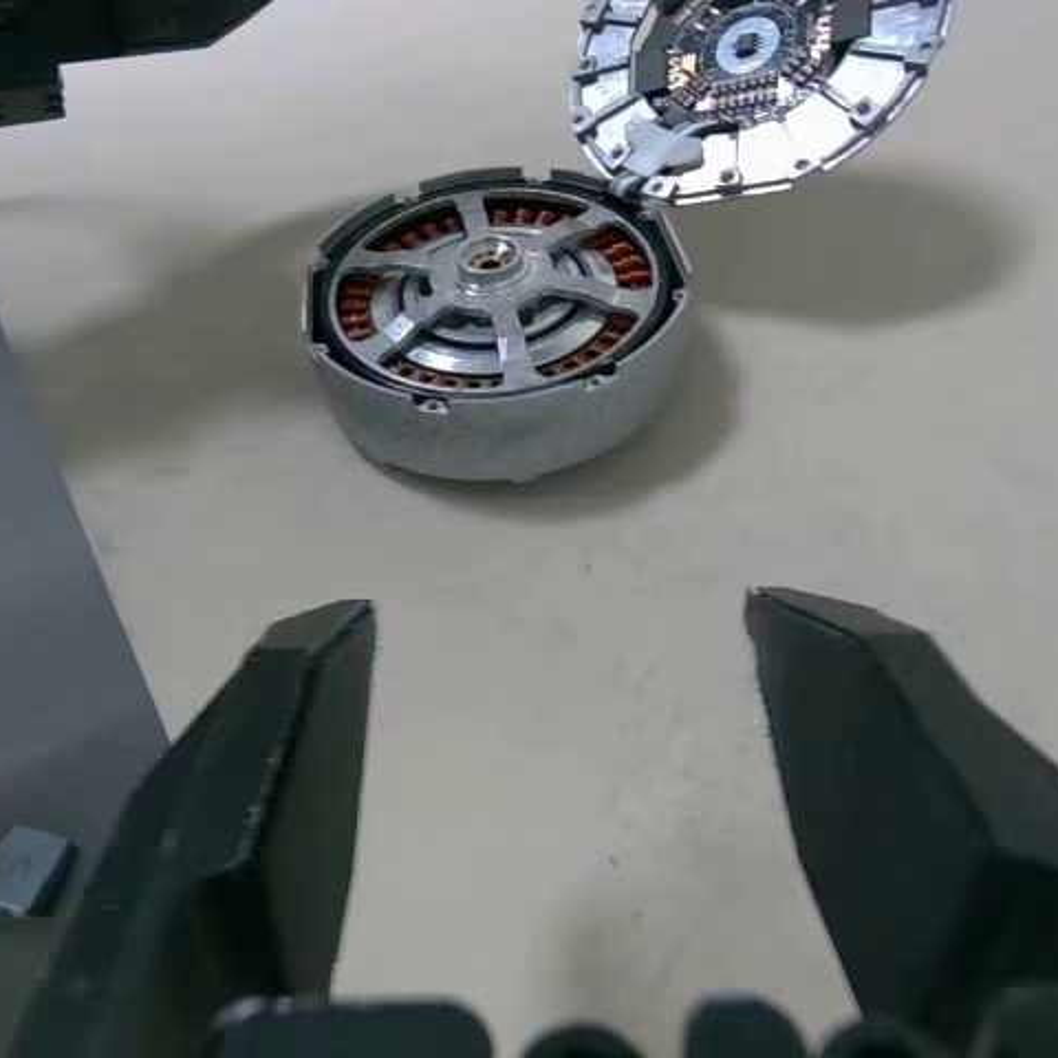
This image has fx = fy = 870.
- Find the true width of the motor housing at (499, 320).
(a) 18.8 cm
(b) 8.6 cm
(c) 3.9 cm
(d) 1.8 cm
- (b) 8.6 cm
- What's the depth of the raised lid at (757, 78) in this frame?
(a) 19.8 cm
(b) 39.8 cm
(c) 28.1 cm
- (a) 19.8 cm
- Depth reading at the motor housing at (499, 320)?
(a) 18.9 cm
(b) 12.3 cm
- (a) 18.9 cm
- Measure the straight-line distance from the raised lid at (757, 78) to the spoked rotor at (494, 270).
(a) 7.5 cm
(b) 3.6 cm
- (a) 7.5 cm
- What distance is the spoked rotor at (494, 270) from the camera at?
(a) 19.6 cm
(b) 29.8 cm
(c) 8.5 cm
(d) 13.0 cm
- (a) 19.6 cm
